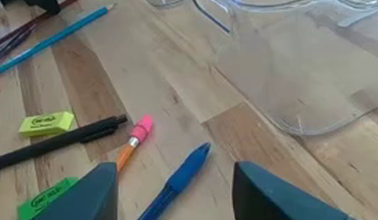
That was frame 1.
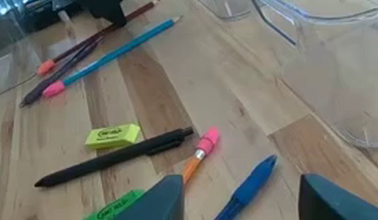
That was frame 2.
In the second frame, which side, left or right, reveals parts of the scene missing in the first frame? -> Left.
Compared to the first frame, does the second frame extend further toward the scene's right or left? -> Left.
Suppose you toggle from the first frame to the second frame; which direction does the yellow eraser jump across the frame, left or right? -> Right.
